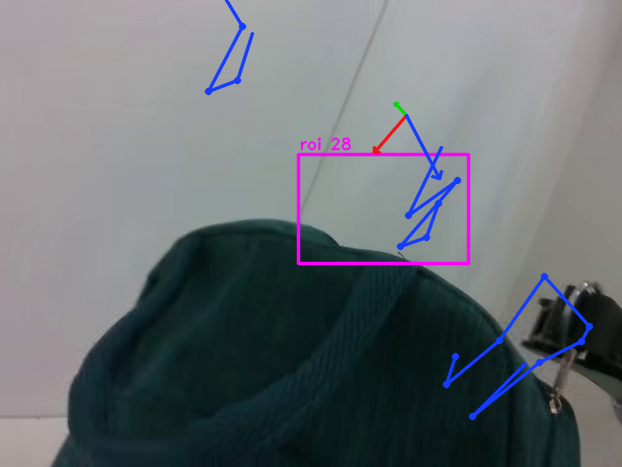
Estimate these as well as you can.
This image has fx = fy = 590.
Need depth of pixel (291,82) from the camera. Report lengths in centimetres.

58 cm.

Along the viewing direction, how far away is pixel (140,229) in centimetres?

48 cm.

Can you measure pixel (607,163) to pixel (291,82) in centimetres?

131 cm.

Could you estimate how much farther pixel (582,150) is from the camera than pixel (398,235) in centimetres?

74 cm.

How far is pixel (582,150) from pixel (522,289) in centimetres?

42 cm.

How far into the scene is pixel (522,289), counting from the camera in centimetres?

162 cm.

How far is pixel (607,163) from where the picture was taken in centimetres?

160 cm.

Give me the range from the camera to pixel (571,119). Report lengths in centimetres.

153 cm.

